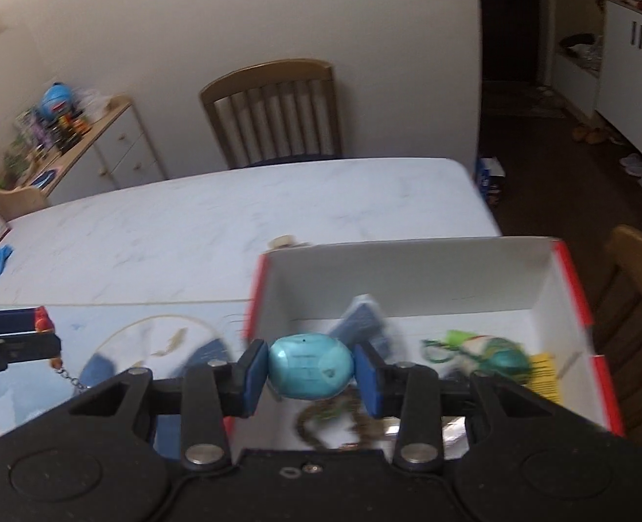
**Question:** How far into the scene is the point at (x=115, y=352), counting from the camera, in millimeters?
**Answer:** 421 mm

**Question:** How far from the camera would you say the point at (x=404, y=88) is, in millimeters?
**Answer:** 1165 mm

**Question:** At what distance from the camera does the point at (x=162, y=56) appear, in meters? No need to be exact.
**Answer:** 1.07 m

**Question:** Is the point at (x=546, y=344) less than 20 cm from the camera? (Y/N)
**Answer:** N

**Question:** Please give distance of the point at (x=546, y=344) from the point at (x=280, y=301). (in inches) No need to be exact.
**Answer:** 11 in

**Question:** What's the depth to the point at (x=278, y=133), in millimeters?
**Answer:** 1268 mm

